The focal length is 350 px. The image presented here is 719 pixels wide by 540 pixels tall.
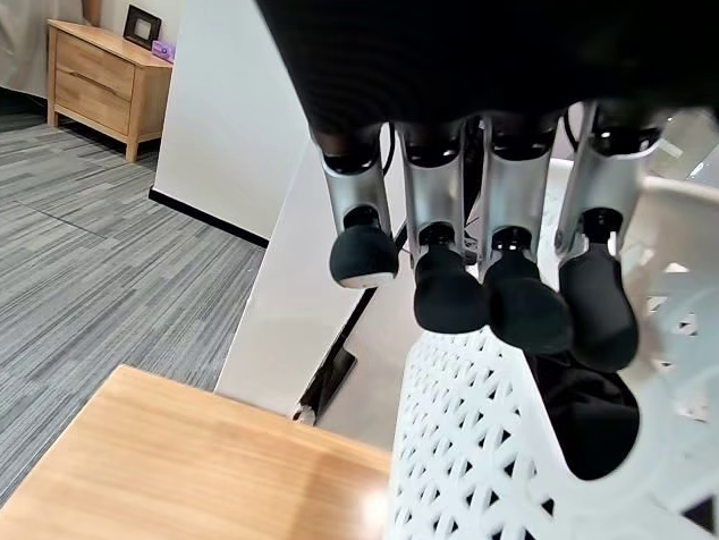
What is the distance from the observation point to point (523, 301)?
81 mm

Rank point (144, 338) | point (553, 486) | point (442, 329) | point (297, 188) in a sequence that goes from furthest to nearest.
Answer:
point (144, 338), point (297, 188), point (553, 486), point (442, 329)

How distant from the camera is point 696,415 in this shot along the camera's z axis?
106 mm

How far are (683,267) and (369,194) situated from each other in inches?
5.77

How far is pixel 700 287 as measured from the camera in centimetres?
13.6

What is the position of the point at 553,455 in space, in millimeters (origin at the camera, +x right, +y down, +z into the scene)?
(79, 75, 138)

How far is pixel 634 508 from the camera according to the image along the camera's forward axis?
0.342ft

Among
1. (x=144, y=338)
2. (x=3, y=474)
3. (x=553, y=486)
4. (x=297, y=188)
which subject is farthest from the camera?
(x=144, y=338)

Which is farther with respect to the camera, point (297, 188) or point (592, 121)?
point (297, 188)

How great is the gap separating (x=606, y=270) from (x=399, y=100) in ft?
0.202

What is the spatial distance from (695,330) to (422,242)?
4.34 inches

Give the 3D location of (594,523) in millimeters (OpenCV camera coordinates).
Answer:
(78, 84, 111)

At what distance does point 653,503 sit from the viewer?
0.332ft

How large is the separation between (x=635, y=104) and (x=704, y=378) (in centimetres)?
10.3

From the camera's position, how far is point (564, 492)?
0.128 m

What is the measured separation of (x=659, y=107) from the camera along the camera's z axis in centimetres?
6.2

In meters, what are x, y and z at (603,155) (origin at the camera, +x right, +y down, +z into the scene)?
(0.062, -0.029, 0.091)

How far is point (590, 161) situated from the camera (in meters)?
0.093

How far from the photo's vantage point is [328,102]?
6.6 cm

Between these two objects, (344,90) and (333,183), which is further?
(333,183)

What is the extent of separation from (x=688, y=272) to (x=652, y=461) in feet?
0.267

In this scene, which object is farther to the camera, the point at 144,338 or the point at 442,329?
the point at 144,338

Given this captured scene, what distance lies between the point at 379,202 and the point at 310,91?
36 millimetres
